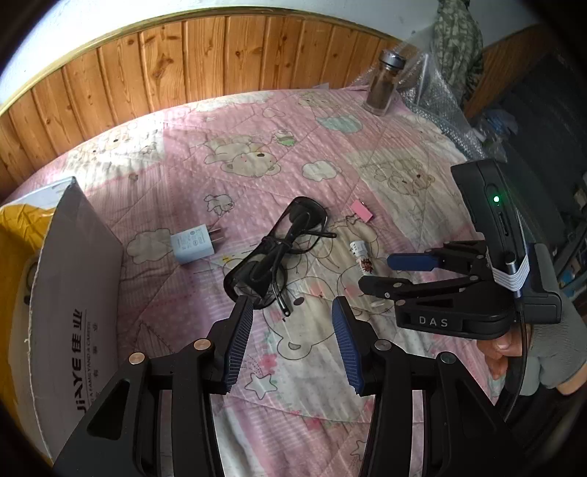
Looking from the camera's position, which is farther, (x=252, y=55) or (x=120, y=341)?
(x=252, y=55)

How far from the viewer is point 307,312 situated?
22.1 cm

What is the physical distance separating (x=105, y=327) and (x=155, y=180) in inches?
8.68

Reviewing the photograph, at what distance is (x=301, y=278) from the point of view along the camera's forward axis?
239 millimetres

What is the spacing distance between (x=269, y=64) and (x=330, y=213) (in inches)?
17.00

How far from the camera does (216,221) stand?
262mm

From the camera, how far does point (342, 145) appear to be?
38.1 cm

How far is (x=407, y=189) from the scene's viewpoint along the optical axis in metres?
0.346

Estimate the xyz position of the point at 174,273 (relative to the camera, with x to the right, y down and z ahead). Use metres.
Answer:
(-0.126, 0.033, 0.220)

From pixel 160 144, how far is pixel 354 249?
0.360 metres

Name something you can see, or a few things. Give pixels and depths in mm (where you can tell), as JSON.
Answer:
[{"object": "pink binder clip", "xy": [361, 211], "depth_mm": 294}, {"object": "metal lid", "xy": [392, 59]}, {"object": "white charger plug", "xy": [192, 243], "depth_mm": 220}, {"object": "grey cardboard box", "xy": [73, 294]}, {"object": "pink cartoon quilt", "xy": [257, 121], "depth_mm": 389}, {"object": "printed lighter", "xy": [365, 258], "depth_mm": 257}]

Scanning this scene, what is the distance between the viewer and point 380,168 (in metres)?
0.365

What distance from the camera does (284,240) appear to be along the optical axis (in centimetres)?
23.9

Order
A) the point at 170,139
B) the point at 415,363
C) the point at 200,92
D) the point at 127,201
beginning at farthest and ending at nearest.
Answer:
the point at 200,92, the point at 170,139, the point at 127,201, the point at 415,363

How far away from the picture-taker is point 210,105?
1.340ft

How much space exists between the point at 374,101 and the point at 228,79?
1.236ft

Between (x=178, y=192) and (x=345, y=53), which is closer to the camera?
(x=178, y=192)

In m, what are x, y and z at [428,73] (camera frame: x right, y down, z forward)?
(0.487, -0.599, 0.515)
